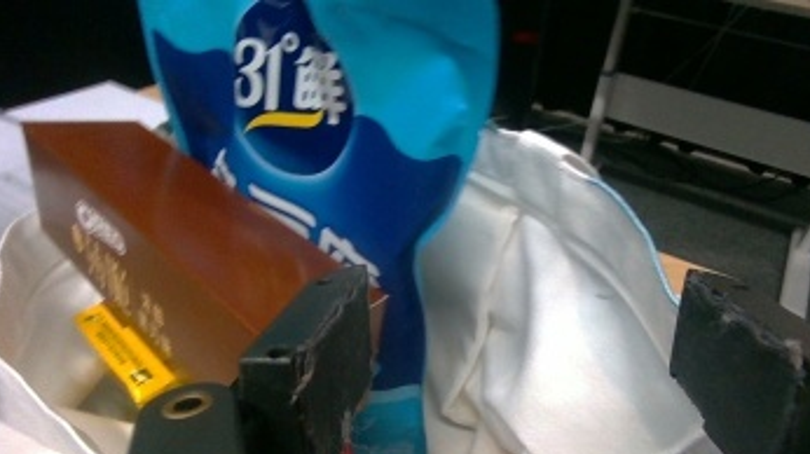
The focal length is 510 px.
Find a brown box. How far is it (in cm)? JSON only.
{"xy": [197, 265], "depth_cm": 16.9}
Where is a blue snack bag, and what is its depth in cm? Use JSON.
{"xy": [328, 92], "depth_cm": 17.8}
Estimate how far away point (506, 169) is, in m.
0.195
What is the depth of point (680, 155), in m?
2.030
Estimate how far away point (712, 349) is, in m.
0.086
